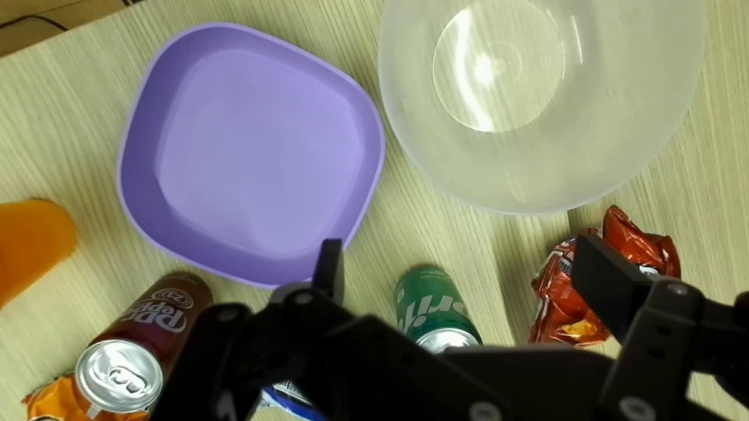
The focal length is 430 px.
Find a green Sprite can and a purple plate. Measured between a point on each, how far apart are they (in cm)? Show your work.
Green Sprite can: pixel (430, 298), depth ≈ 31.4 cm
Purple plate: pixel (257, 158), depth ≈ 34.6 cm
Difference in the image plane ≈ 17.2 cm
Depth difference = 34.6 − 31.4 = 3.2 cm
Straight-line distance = √(difference in the image plane² + depth difference²) = √(17.2² + 3.2²) = 17.5 cm
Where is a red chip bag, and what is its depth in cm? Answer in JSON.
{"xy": [570, 310], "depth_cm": 33.6}
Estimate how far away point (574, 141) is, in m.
0.335
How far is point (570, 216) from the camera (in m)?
0.371
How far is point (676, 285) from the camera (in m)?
0.119
